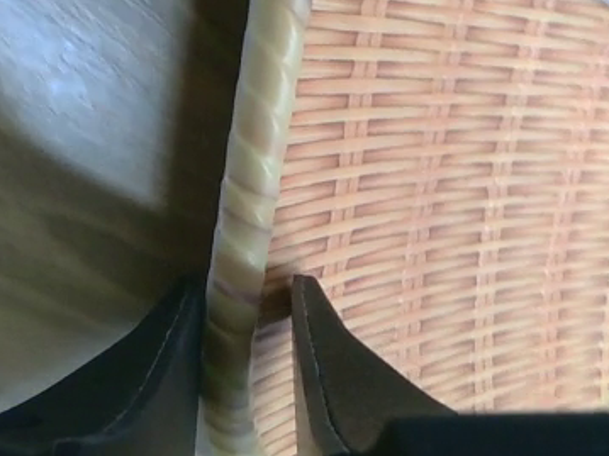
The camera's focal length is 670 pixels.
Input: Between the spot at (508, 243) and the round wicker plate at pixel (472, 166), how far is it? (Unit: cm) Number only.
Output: 3.2
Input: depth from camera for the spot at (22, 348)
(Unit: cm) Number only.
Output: 13.7
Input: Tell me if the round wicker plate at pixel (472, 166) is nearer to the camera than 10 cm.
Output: no
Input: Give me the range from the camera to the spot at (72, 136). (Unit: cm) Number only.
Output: 12.8
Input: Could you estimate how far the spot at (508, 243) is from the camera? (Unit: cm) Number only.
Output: 19.7
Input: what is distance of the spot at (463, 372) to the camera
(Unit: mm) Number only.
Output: 202
